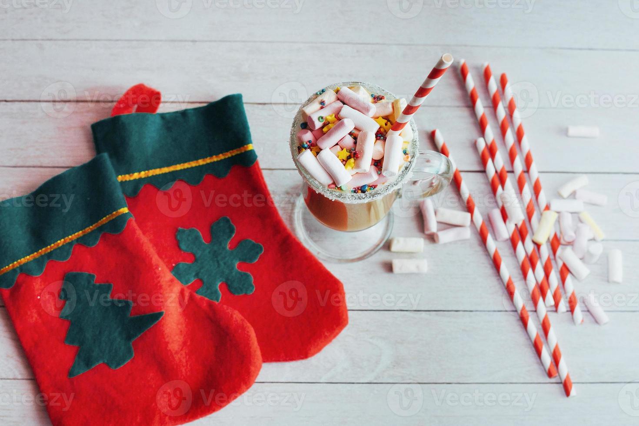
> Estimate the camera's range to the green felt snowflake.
around 19.7 inches
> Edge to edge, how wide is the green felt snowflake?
around 2.2 inches
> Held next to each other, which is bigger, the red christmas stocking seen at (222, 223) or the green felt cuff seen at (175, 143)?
the red christmas stocking
